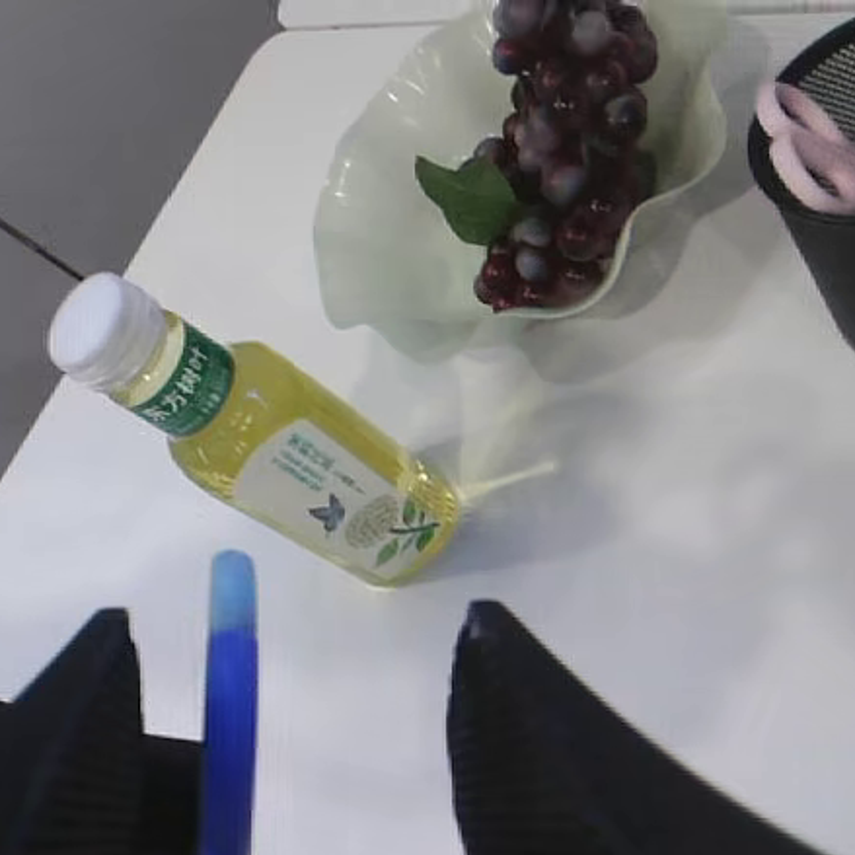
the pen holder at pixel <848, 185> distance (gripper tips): 28 cm
